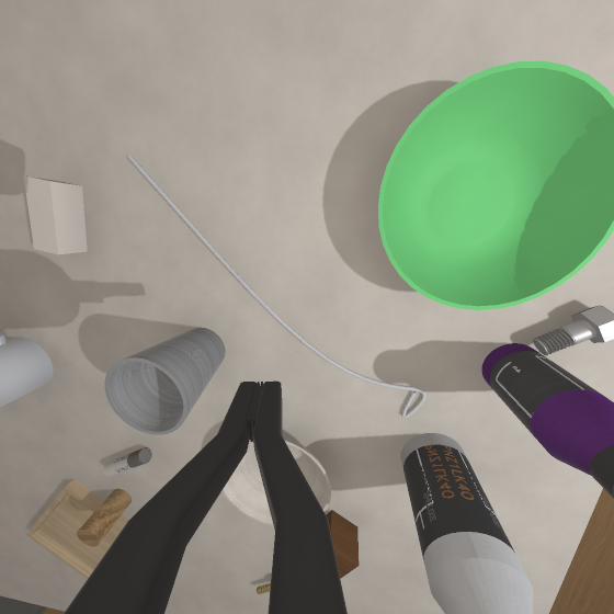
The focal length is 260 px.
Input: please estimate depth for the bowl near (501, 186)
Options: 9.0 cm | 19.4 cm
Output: 19.4 cm
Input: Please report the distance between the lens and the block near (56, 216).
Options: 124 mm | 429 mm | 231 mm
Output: 231 mm
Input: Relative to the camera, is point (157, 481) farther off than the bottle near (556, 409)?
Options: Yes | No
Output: Yes
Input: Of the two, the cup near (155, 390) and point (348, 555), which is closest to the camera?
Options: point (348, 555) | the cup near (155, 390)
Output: the cup near (155, 390)
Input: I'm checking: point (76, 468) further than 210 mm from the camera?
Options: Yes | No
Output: Yes
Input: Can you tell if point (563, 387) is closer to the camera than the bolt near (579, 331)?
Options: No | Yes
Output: Yes
